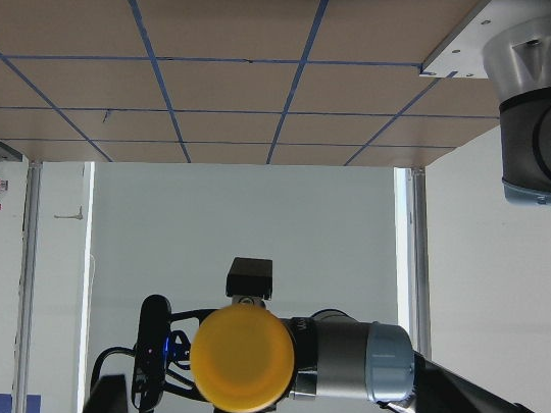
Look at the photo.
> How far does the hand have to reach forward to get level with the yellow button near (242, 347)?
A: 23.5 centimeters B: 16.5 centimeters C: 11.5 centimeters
C: 11.5 centimeters
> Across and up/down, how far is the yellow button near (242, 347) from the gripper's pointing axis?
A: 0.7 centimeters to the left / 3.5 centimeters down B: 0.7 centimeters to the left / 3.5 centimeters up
A: 0.7 centimeters to the left / 3.5 centimeters down
